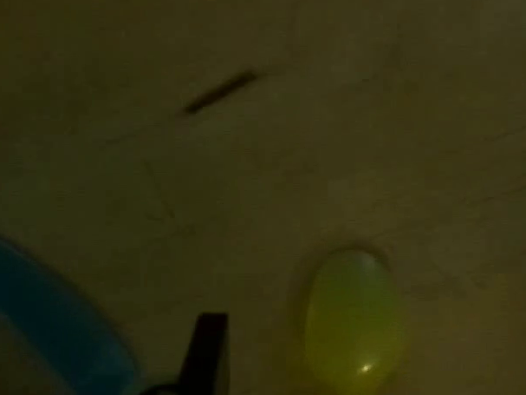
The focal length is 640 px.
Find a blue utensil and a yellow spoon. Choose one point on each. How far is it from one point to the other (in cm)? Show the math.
Blue utensil: at (34, 306), depth ≈ 19.1 cm
Yellow spoon: at (354, 328), depth ≈ 20.2 cm
Gap across the image ≈ 9.8 cm
Depth gap = 20.2 − 19.1 = 1.1 cm
Straight-line distance = √(gap across the image² + depth gap²) = √(9.8² + 1.1²) = 9.9 cm
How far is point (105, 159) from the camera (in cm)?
17.0
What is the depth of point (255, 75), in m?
0.162
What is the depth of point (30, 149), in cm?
16.6
